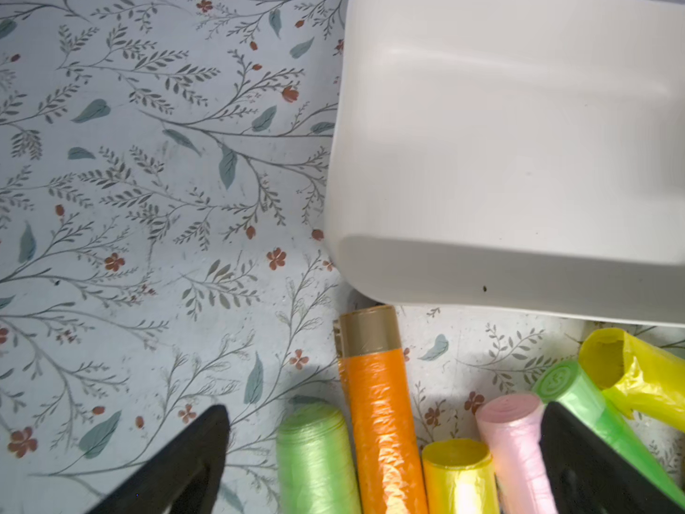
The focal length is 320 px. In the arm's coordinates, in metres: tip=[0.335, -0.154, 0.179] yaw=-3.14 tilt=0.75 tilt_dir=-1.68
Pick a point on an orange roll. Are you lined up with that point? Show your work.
Orange roll: pixel (381, 399)
Going straight down, the gripper lands at: (364, 373)
Offset right in the image ~ 0.012 m
Offset up in the image ~ -0.015 m
Image right, in the arm's axes = (cos(yaw), sin(yaw)) = (cos(-3.14), sin(-3.14)) = (-1.000, -0.002)
Image up, in the arm's axes = (-sin(yaw), cos(yaw)) = (0.002, -1.000)
Move = offset right * image right + offset up * image up = 0.012 * (-1.000, -0.002) + (-0.015) * (0.002, -1.000) = (-0.012, 0.015) m
Goal = tip + move = (0.335, -0.154) + (-0.012, 0.015) = (0.323, -0.139) m
Length of the move = sqrt((-0.012)**2 + 0.015**2) = 0.019 m
Lined up (within 0.02 m)? 0.019 < 0.02, so yes
